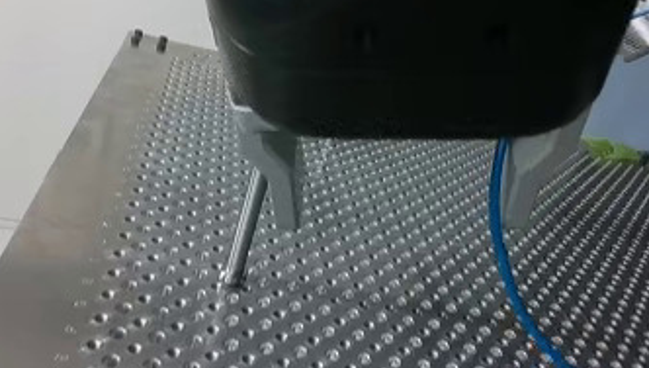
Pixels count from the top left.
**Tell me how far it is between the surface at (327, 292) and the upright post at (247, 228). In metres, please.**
I'd say 0.078 m.

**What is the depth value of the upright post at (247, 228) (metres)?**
Estimated at 0.368 m.

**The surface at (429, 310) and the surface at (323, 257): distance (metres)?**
About 0.086 m, straight-line.

